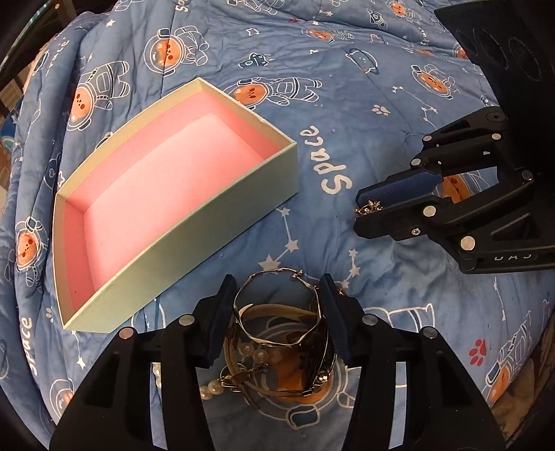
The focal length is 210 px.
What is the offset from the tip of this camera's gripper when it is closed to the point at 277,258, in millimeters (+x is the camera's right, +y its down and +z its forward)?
(1, -13, 4)

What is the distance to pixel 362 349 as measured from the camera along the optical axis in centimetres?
6.5

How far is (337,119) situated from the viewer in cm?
18.3

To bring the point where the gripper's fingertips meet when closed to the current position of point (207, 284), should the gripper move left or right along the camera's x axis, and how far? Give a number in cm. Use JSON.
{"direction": "left", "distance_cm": 4.5}

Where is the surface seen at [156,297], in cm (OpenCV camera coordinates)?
(-8.6, 5.2, 12.9)

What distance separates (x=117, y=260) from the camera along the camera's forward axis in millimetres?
145

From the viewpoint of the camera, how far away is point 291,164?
0.399 feet

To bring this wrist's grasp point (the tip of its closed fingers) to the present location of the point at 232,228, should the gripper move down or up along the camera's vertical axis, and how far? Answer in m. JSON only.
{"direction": "up", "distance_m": 0.032}

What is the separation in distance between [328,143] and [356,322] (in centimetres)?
14.5

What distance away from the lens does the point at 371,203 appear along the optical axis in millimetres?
126

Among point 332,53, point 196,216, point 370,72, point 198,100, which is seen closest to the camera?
point 196,216

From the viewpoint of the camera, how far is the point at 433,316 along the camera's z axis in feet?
0.334

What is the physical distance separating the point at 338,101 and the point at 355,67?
102mm

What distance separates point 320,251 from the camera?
0.441ft

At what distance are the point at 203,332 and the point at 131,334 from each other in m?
0.031

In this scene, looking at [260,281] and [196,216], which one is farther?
[260,281]

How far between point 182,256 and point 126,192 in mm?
122

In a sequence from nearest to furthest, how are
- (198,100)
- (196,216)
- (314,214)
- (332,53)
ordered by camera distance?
(196,216) → (314,214) → (198,100) → (332,53)

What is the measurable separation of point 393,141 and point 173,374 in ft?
0.733

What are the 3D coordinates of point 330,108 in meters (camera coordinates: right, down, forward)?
(0.054, -0.118, 0.191)

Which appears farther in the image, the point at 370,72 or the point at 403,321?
the point at 370,72

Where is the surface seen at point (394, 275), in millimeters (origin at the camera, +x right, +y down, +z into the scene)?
(76, 33, 120)

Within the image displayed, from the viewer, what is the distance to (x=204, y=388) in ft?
0.314

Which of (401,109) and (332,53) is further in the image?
(332,53)

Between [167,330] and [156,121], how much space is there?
7.68 inches

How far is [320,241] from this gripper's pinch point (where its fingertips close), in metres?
0.038

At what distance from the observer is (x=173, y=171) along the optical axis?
17.7cm
